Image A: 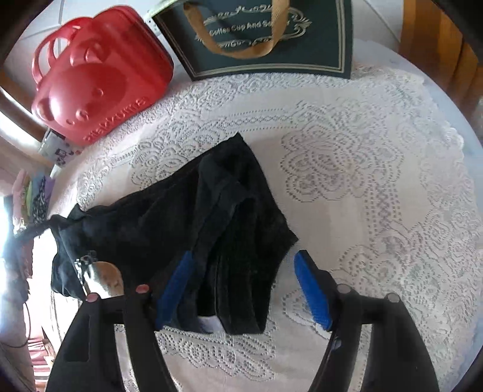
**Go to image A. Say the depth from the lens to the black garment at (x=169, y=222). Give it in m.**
0.182

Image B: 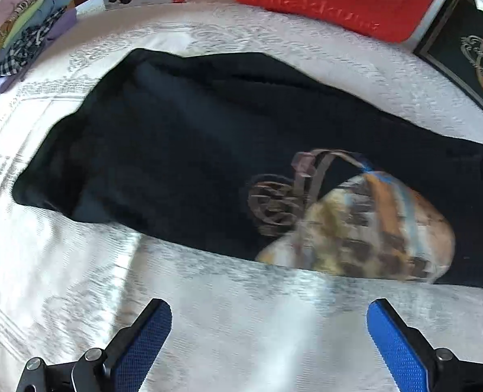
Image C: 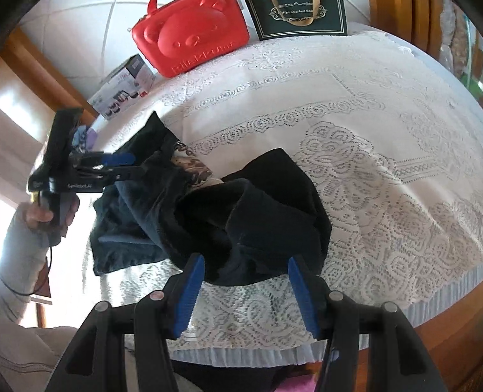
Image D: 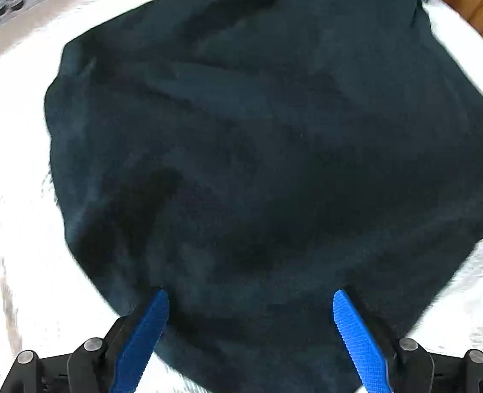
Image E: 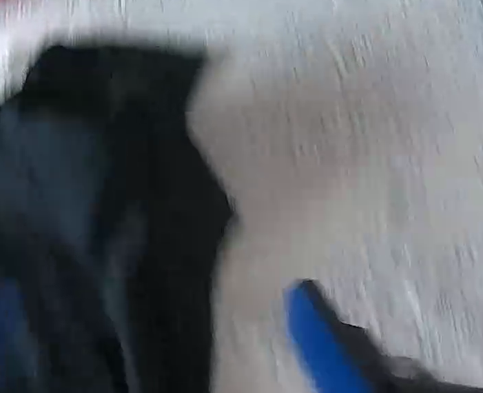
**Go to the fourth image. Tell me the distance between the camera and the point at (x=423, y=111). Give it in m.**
0.185

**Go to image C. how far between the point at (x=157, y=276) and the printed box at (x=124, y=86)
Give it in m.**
0.638

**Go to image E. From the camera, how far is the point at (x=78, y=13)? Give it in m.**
0.251

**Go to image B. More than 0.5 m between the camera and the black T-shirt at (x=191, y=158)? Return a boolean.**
false

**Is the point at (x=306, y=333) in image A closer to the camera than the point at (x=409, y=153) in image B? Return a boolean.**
true

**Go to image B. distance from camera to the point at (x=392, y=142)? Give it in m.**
0.191

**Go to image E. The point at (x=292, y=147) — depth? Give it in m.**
0.218

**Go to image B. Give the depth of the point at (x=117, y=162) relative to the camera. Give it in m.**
0.184

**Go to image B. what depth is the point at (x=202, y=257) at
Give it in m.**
0.172

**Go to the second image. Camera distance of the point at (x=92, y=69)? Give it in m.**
0.274

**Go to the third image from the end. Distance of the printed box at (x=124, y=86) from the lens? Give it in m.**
0.511

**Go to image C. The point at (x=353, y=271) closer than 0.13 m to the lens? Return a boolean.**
false

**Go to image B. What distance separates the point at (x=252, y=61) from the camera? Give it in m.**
0.218

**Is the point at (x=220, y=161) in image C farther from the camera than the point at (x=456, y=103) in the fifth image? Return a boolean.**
true

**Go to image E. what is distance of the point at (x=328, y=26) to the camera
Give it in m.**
0.232

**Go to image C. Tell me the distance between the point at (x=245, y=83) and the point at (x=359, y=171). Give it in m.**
0.292

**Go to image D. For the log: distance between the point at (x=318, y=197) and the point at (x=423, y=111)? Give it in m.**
0.144

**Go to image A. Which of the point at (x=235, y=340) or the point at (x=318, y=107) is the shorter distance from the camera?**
point at (x=235, y=340)

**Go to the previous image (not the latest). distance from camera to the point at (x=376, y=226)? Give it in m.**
0.146

